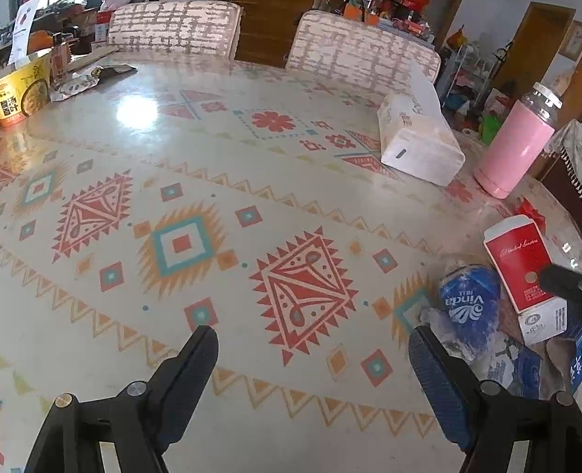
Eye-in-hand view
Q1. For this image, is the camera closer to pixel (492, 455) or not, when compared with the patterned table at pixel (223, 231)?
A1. Yes.

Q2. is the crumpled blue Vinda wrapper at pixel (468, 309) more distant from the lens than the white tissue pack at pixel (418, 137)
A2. No.

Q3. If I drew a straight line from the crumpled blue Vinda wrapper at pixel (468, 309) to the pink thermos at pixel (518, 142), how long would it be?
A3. Around 27.5 cm.

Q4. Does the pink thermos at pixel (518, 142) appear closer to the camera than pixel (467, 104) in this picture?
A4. Yes.

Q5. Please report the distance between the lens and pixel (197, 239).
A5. Depth: 20.2 cm.

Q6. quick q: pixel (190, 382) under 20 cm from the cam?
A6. Yes.

